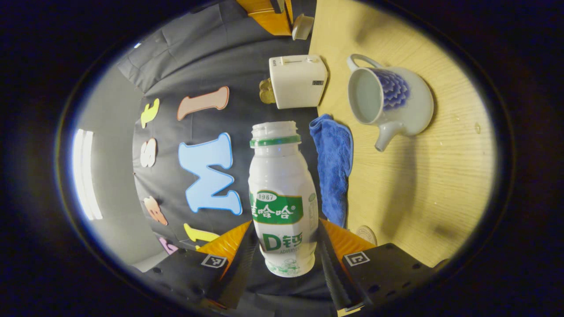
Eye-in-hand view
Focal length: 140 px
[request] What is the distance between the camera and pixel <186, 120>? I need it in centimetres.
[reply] 57.6 centimetres, roughly.
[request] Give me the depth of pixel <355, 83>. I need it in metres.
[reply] 0.112 metres, roughly.
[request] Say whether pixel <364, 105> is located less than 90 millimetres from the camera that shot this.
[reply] No
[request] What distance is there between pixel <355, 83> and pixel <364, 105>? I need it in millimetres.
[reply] approx 28 millimetres
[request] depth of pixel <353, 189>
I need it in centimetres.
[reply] 30.1 centimetres.
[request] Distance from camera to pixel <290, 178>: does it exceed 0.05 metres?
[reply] Yes
